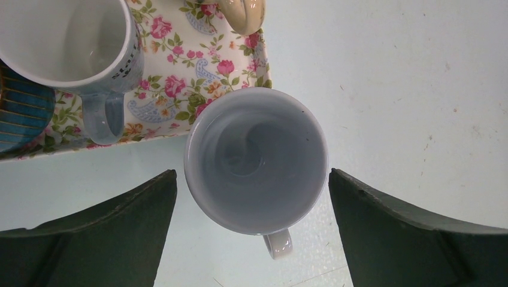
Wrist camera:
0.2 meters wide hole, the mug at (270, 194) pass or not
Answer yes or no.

Yes

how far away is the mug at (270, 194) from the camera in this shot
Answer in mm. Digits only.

178

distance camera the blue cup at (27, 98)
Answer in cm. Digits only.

16.8

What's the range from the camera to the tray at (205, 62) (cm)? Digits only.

23.7

